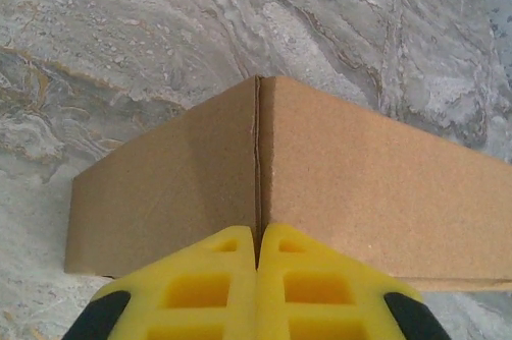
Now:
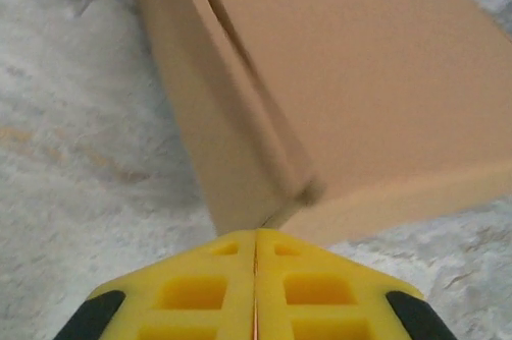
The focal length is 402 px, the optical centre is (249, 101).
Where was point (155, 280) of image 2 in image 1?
on the gripper
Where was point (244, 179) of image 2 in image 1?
out of view
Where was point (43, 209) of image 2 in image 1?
out of view
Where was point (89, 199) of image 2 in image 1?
out of view
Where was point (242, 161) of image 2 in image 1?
out of view
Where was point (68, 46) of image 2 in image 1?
[31, 217]
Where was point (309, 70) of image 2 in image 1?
hidden
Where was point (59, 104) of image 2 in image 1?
[13, 283]
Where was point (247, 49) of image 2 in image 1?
hidden
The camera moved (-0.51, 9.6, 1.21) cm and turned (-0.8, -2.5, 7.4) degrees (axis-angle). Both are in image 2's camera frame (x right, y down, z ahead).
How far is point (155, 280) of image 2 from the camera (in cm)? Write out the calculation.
Same point in image 1: it moves with the camera, so can't triangulate
Depth ≈ 6.7 cm
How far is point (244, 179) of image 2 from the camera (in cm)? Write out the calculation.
Same point in image 1: out of view, so can't triangulate
Depth ≈ 13.3 cm
